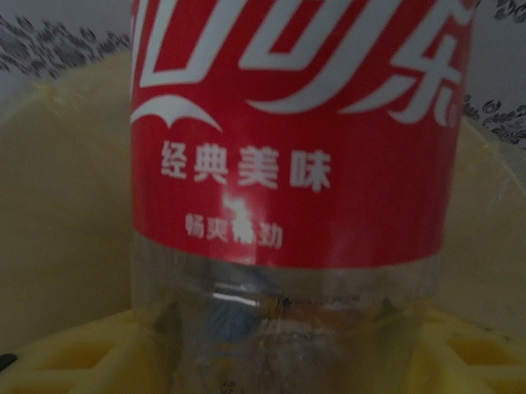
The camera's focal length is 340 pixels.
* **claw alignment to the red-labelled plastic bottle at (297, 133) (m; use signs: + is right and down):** [+0.002, -0.056]
